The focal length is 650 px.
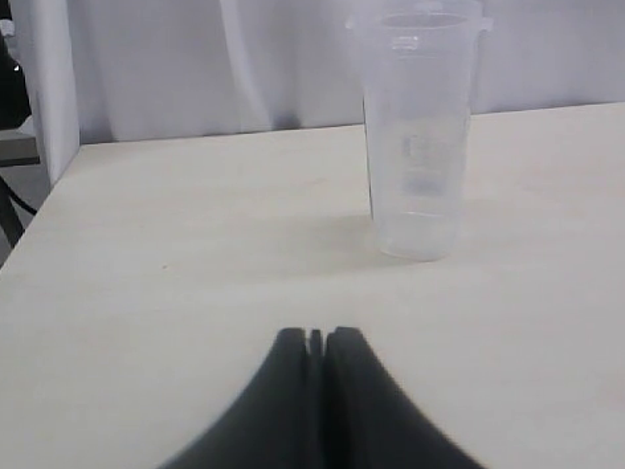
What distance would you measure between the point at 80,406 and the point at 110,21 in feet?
1.277

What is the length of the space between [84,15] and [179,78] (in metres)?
0.101

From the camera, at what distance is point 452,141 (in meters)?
0.424

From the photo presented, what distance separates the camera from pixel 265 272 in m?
0.470

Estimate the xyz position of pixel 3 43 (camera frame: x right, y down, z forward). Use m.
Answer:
(-0.354, -0.220, 0.764)

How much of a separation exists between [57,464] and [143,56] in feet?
1.369

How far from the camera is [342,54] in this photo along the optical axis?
0.642 m

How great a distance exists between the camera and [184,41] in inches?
24.83

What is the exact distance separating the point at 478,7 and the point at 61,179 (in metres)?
0.413

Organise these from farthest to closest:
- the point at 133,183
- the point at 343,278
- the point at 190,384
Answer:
the point at 133,183
the point at 343,278
the point at 190,384

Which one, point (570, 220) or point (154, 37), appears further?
point (154, 37)

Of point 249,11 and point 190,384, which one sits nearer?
point 190,384

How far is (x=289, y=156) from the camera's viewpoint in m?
0.630

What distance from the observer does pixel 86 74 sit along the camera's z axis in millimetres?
651

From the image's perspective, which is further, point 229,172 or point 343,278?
point 229,172

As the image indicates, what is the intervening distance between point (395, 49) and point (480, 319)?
0.572ft

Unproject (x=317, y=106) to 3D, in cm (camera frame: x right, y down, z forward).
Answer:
(0.5, -13.2, 67.3)

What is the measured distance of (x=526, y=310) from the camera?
411 millimetres

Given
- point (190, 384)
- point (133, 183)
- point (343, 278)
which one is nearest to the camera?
point (190, 384)

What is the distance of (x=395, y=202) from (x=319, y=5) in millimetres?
256

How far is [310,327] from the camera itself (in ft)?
1.356

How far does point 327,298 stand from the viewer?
1.441 feet

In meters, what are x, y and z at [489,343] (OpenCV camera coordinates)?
(0.106, 0.065, 0.389)
